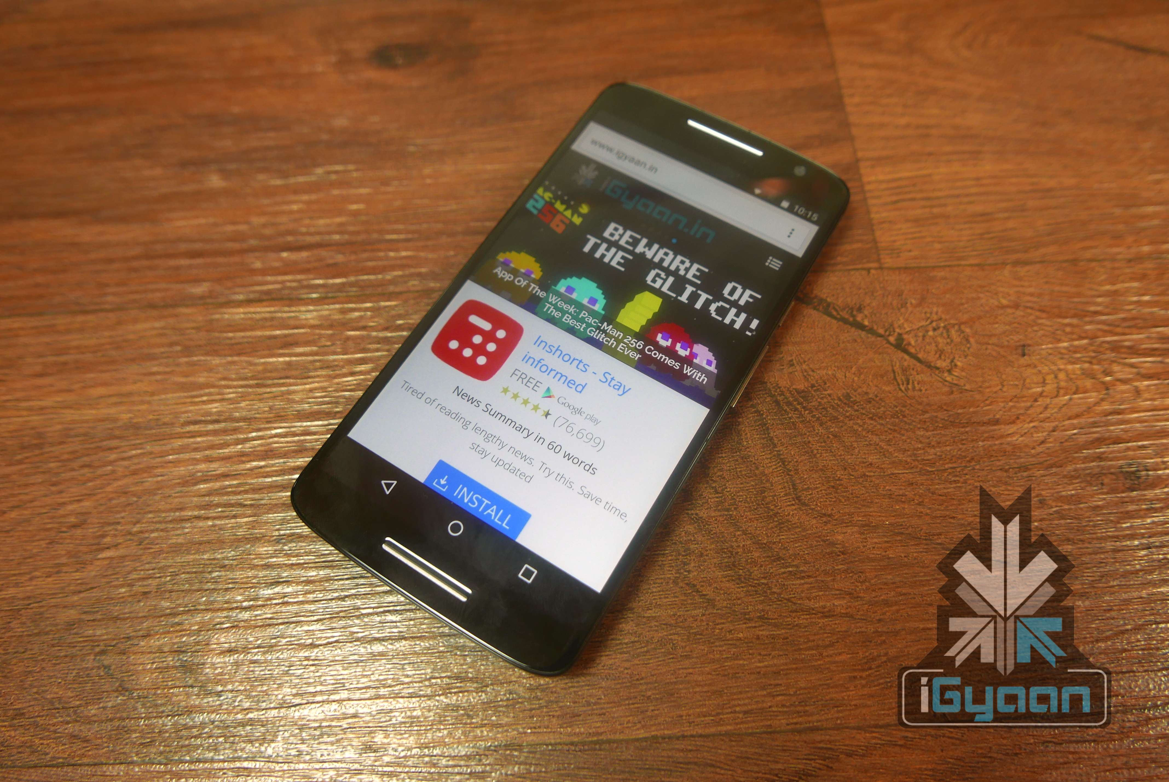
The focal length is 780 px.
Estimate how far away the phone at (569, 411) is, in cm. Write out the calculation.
Edge pixels: (720, 117), (411, 601)
Physical size parallel to the image plane ≈ 14.3 cm
Size in pixels = √((720 − 411)² + (601 − 117)²) = 574 px
Depth = focal length × physical size / size in pixels = 780 × 14.3 / 574 = 19.4 cm
